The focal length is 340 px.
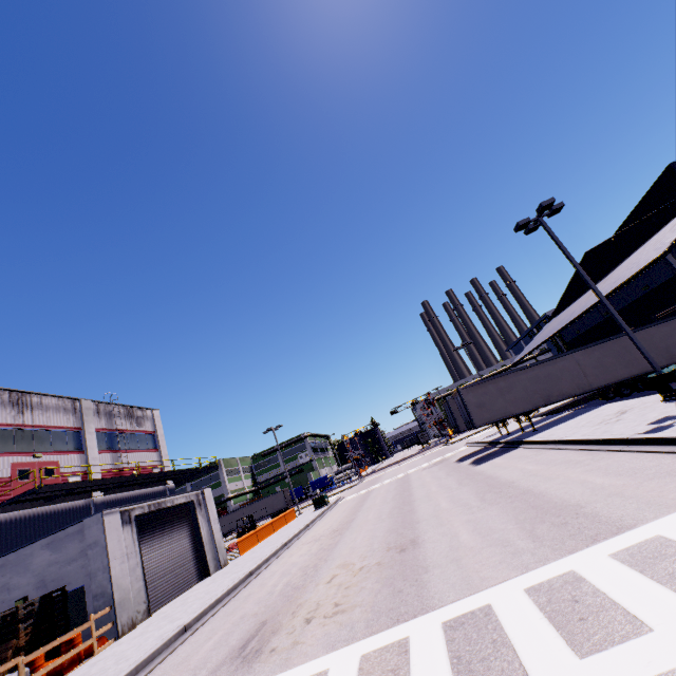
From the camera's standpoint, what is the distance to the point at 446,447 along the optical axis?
4878cm

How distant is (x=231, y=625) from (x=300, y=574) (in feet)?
10.1

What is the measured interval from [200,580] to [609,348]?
29.0m

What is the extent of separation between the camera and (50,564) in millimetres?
14945

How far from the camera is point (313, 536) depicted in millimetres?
20188

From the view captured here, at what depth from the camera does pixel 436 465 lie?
29.8 meters

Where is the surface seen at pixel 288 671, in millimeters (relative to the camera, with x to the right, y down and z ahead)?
(-868, 5893, 5977)

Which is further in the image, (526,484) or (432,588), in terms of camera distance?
(526,484)

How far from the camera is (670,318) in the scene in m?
21.9

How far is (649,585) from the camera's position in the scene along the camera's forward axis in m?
4.25

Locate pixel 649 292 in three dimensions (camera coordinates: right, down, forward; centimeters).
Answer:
(2200, -325, 2391)

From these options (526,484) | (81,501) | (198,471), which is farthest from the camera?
(198,471)

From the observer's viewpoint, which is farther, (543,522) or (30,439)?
(30,439)

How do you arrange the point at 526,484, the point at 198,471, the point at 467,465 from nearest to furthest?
1. the point at 526,484
2. the point at 467,465
3. the point at 198,471

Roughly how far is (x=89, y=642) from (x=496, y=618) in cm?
1526

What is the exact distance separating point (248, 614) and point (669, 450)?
1250 centimetres

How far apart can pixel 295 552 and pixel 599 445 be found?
1447 cm

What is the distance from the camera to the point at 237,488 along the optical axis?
76.8 m

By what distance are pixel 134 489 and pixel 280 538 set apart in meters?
13.2

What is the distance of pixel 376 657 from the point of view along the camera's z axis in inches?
207

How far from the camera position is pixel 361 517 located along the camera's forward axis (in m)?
19.4

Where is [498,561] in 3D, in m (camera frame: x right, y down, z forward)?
(3.16, 4.41, 6.68)
